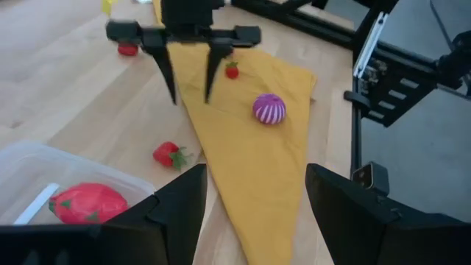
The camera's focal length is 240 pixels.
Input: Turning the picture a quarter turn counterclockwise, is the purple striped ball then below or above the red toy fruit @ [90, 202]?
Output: above
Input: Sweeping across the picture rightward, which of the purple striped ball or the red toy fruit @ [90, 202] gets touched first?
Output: the red toy fruit
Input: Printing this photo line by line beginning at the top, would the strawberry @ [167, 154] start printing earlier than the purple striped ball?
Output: no
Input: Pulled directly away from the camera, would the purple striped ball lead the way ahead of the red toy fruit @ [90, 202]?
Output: yes
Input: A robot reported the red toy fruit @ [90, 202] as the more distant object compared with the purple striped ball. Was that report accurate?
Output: no
